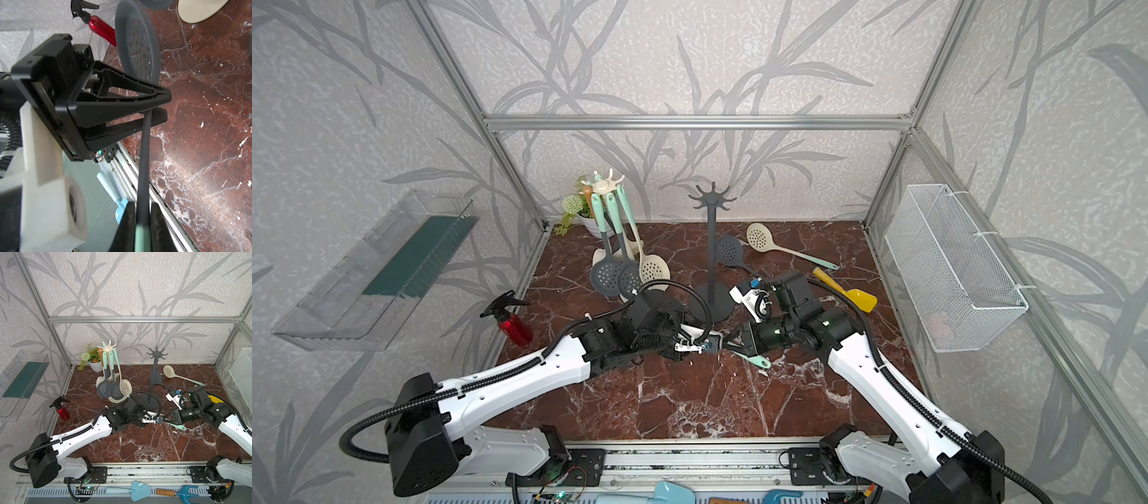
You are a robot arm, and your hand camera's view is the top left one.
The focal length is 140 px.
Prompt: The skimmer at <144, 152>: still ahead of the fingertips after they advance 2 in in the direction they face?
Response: no

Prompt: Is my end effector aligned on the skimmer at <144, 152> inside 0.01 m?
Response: no

